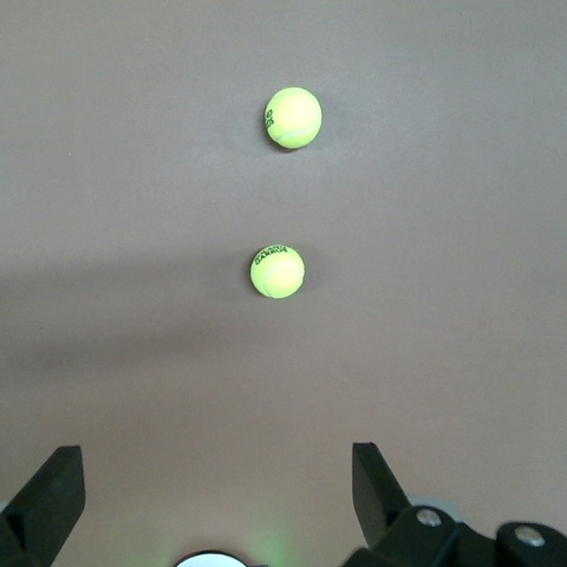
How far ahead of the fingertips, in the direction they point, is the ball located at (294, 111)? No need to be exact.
Approximately 39 centimeters

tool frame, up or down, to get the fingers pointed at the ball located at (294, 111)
Up

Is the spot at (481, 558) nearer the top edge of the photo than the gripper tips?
No

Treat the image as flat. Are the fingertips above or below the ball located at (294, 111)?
Below

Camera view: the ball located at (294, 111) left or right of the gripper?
Right

